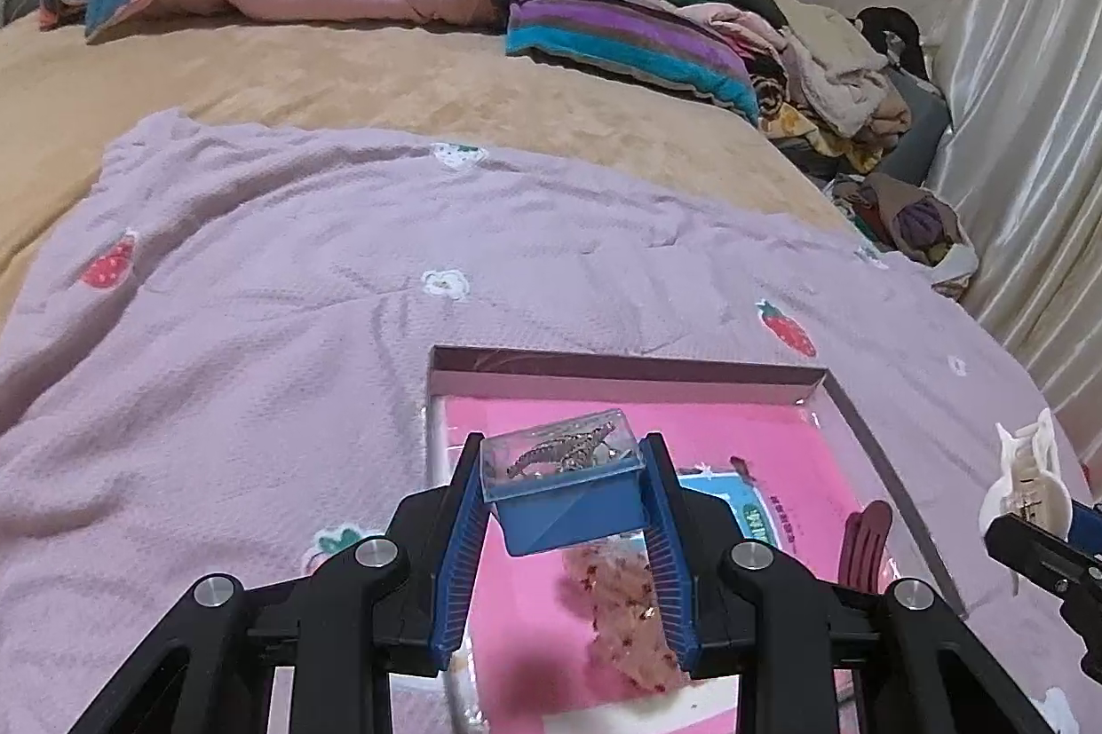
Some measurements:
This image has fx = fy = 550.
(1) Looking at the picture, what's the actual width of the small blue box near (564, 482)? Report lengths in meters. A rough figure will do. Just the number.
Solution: 0.03
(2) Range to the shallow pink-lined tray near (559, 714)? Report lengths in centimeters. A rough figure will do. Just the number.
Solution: 19
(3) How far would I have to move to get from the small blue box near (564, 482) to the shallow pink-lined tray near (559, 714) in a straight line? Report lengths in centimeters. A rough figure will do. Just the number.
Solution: 17
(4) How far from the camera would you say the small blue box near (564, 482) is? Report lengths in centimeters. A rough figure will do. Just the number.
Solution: 10
